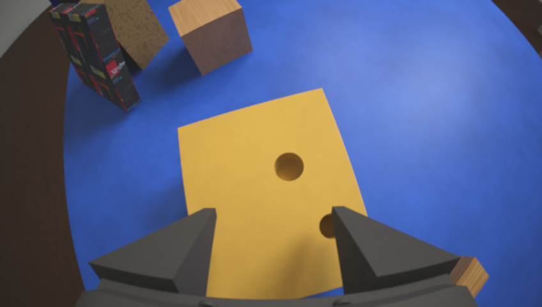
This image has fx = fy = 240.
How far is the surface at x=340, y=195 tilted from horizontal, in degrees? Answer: 0
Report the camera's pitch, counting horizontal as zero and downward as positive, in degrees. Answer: 70
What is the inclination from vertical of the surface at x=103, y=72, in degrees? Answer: 18
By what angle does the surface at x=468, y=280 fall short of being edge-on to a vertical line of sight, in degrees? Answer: 90
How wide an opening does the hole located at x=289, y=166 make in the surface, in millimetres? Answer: 17
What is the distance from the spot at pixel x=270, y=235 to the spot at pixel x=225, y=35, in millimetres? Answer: 184
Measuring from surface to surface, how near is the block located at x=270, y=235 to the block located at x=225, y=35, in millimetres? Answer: 94
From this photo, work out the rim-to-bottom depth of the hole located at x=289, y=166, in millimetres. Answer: 12
